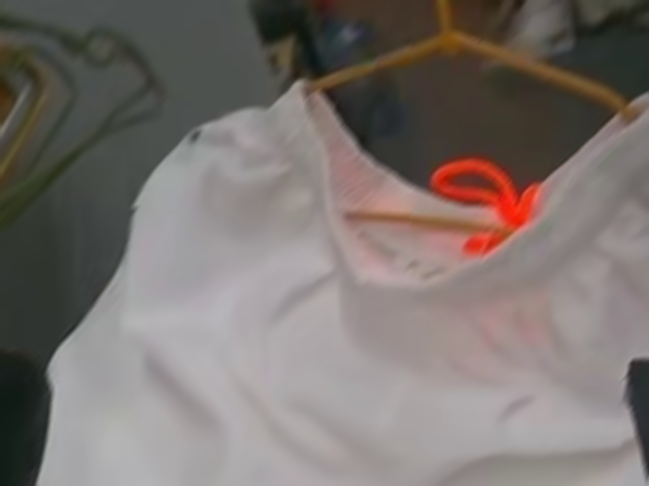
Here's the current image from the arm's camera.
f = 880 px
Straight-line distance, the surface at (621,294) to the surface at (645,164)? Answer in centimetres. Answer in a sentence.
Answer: Measured point to point, the surface at (621,294) and the surface at (645,164) are 4.8 centimeters apart.
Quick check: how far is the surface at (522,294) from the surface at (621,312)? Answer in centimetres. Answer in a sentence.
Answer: Measured point to point, the surface at (522,294) and the surface at (621,312) are 3.6 centimeters apart.
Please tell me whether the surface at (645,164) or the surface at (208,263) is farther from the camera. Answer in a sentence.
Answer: For the surface at (645,164) versus the surface at (208,263), the deeper object is the surface at (208,263).
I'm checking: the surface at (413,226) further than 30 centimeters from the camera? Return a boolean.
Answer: True
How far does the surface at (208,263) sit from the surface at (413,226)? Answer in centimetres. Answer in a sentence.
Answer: The segment joining the surface at (413,226) and the surface at (208,263) has a length of 9.0 centimeters.
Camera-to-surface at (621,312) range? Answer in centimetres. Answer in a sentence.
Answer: The surface at (621,312) has a depth from the camera of 32.3 centimeters.
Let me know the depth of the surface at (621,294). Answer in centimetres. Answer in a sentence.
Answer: Looking through the camera, the surface at (621,294) is about 32.3 centimeters away.
